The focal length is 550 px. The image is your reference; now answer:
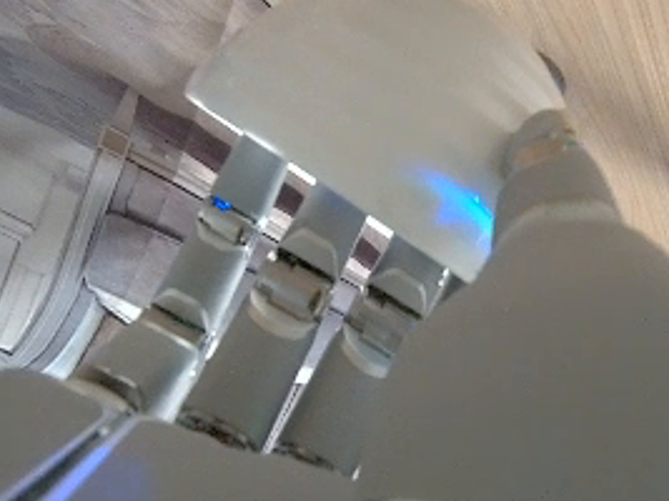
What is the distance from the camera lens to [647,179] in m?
0.47

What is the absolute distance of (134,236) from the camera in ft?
2.04

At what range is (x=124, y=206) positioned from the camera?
613 mm

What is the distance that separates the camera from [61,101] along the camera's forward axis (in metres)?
0.59

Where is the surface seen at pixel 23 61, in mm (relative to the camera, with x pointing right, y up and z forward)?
(-289, 160, 576)

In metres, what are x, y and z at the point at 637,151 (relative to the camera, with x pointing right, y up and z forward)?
(0.249, 0.073, 0.446)

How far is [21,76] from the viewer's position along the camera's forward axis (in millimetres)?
574

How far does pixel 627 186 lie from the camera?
51.8 centimetres

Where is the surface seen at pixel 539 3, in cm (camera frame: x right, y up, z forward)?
(13.5, 14.6, 37.1)

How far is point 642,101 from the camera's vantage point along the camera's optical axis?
0.38 meters

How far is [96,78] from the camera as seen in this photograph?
0.61m

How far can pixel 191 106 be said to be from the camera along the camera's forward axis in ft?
2.15

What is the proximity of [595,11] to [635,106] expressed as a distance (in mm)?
91
